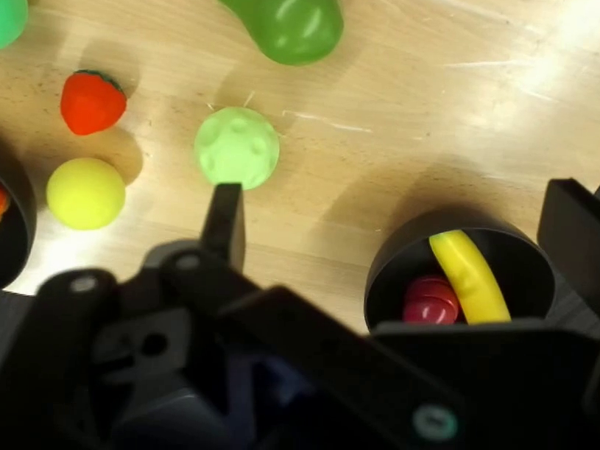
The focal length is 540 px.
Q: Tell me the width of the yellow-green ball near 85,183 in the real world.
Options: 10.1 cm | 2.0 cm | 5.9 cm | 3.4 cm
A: 5.9 cm
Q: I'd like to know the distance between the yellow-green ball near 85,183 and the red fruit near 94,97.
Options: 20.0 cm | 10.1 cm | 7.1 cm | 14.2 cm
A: 7.1 cm
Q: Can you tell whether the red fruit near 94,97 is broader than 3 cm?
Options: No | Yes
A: Yes
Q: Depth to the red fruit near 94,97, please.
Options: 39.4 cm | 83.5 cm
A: 39.4 cm
